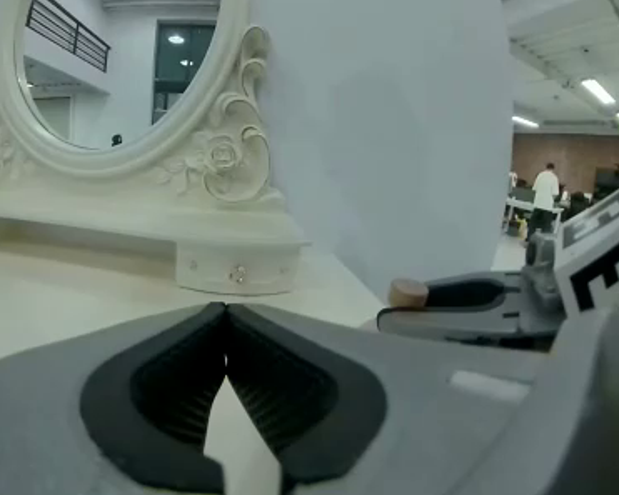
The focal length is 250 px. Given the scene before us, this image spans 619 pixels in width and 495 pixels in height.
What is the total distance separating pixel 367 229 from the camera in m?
0.56

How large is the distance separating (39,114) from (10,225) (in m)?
0.24

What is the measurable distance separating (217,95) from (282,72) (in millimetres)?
141

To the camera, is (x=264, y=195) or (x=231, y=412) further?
(x=264, y=195)

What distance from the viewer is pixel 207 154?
1.157ft

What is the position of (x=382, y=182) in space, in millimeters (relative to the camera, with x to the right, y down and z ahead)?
(156, -129, 531)

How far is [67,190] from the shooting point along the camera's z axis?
30.5 cm

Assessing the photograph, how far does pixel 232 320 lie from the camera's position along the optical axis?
10.1 cm

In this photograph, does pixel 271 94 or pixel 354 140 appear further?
pixel 354 140

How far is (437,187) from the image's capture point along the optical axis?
58.6 cm

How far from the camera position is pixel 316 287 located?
0.41 meters

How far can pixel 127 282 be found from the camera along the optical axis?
0.30 metres

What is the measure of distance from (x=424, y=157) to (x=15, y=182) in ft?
2.85

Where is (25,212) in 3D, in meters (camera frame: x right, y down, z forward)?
(-0.408, -0.024, 0.220)

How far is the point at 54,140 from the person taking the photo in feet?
0.88

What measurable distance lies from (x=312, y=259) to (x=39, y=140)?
57.4 cm
